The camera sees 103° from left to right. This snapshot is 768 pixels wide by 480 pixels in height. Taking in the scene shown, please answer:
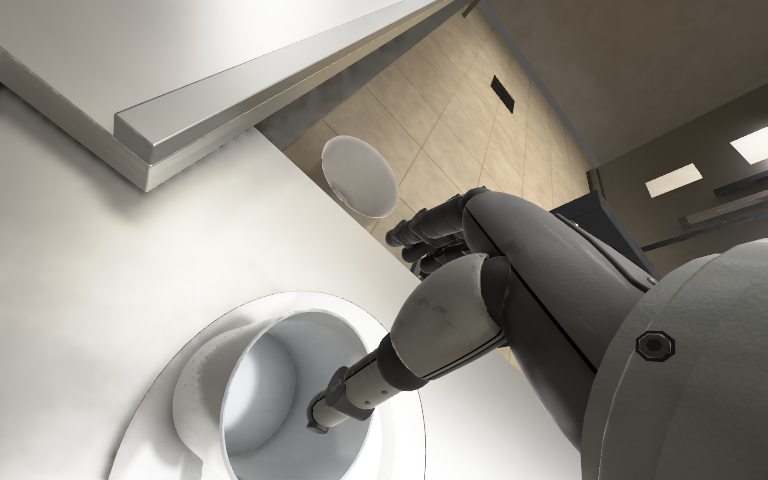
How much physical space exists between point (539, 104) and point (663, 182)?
7.930ft

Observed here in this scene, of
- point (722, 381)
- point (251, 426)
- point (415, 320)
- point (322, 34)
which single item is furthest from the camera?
point (322, 34)

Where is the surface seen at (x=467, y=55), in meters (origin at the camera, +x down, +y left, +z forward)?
(-2.417, -1.094, 3.997)

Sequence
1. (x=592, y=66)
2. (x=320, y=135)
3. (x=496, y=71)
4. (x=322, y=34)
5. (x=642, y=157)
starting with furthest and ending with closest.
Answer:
(x=592, y=66), (x=642, y=157), (x=496, y=71), (x=320, y=135), (x=322, y=34)

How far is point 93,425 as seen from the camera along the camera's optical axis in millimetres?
191

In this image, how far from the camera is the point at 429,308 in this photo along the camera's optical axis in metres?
0.080

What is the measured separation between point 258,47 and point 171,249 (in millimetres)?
242

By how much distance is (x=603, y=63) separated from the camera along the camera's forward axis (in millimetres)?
6304

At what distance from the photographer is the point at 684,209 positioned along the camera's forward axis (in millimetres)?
3881

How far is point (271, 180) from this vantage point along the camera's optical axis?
0.343 m

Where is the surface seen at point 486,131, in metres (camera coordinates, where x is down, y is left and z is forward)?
(-1.186, -1.120, 3.335)

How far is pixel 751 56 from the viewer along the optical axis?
552.7cm

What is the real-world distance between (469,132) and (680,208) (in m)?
3.180

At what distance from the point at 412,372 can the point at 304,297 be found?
9.01 inches

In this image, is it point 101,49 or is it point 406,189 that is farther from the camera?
point 406,189

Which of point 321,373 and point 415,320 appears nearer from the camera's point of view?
point 415,320

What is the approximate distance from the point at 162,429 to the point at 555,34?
8.319 metres

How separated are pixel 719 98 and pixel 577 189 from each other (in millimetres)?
4150

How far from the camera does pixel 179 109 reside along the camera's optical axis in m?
0.228

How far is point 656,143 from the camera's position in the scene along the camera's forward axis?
5.041 m

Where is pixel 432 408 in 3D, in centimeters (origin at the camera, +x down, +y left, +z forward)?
(20.0, -5.7, 36.1)

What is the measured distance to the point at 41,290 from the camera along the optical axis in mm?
200

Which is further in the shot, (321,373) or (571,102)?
(571,102)
